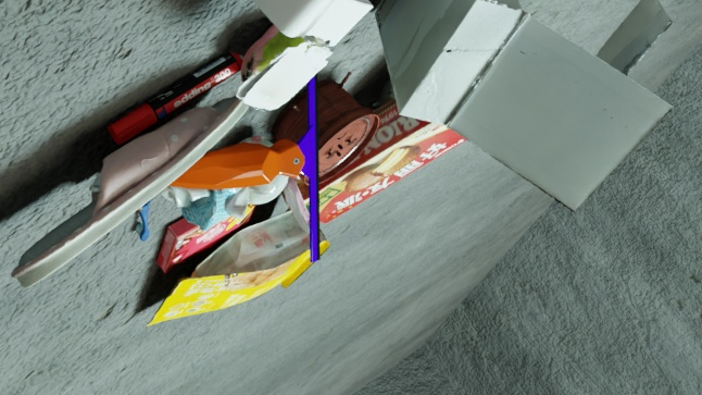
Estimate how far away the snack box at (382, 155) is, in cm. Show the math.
Endpoints: (320, 219), (460, 136)
Real size ≈ 21.3 cm
Size in the image = √((460 - 320)² + (219 - 136)²) = 163 px
Focal length ≈ 1000 px
Depth = focal length · real size / size in the image = 1000 · 21.3 / 163 = 130.7 cm
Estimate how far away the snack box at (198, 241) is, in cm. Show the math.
Endpoints: (156, 264), (253, 208)
Real size ≈ 14.0 cm
Size in the image = √((253 - 156)² + (264 - 208)²) = 112 px
Depth = focal length · real size / size in the image = 1000 · 14.0 / 112 = 125.0 cm
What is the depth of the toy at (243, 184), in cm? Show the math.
Endpoints: (181, 215), (299, 146)
Real size ≈ 15.4 cm
Size in the image = √((299 - 181)² + (215 - 146)²) = 137 px
Depth = focal length · real size / size in the image = 1000 · 15.4 / 137 = 112.4 cm
